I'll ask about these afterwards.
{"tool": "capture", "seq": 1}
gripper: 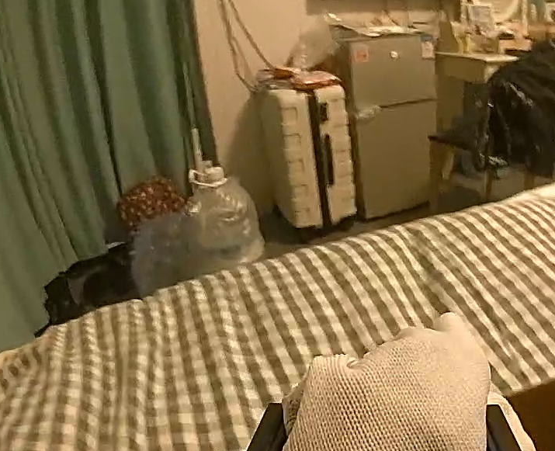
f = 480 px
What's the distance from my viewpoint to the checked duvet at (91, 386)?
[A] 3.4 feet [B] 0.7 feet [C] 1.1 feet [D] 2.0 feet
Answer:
[C] 1.1 feet
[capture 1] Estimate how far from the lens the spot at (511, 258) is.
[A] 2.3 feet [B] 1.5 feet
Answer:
[B] 1.5 feet
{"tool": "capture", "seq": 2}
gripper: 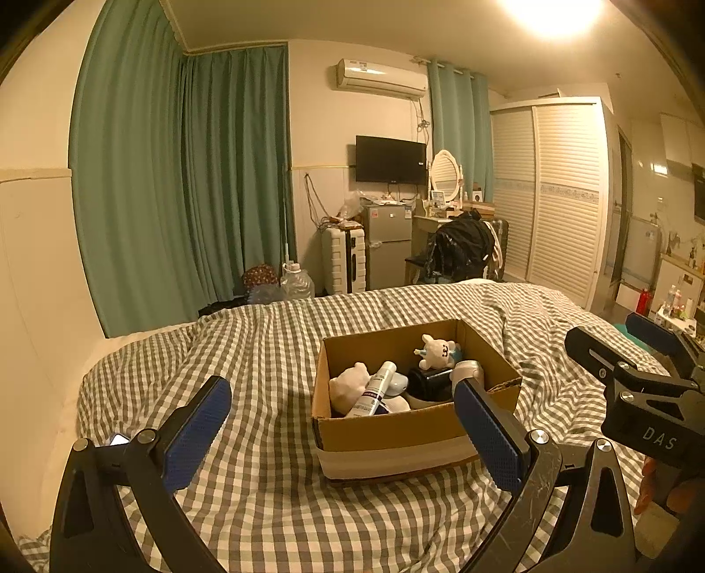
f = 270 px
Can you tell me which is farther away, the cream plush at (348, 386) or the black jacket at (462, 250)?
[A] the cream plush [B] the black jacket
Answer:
[B] the black jacket
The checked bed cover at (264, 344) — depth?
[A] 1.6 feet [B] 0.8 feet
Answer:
[A] 1.6 feet
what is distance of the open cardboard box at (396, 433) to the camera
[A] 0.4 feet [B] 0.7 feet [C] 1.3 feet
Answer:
[B] 0.7 feet
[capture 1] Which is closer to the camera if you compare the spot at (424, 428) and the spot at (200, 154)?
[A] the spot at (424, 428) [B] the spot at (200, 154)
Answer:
[A] the spot at (424, 428)
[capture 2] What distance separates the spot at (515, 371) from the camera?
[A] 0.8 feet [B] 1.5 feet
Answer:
[A] 0.8 feet
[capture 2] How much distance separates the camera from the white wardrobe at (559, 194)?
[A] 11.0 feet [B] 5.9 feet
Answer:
[B] 5.9 feet
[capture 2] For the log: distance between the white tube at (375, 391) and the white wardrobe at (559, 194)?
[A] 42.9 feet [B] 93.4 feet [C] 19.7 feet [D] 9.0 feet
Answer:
[D] 9.0 feet
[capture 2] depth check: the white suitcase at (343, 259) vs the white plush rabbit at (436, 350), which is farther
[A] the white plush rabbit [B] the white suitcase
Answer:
[B] the white suitcase
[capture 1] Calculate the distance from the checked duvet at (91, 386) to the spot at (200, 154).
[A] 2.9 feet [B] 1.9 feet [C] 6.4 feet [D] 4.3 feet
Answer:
[C] 6.4 feet
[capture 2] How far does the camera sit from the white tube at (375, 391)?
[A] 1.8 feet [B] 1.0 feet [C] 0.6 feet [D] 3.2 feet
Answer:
[B] 1.0 feet
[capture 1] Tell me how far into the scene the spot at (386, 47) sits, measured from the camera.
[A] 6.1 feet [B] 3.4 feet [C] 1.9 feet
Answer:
[A] 6.1 feet
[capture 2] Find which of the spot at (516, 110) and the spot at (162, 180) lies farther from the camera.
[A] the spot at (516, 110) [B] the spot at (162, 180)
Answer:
[A] the spot at (516, 110)
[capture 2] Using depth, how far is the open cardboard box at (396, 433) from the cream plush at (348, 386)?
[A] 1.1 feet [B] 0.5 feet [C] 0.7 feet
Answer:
[B] 0.5 feet
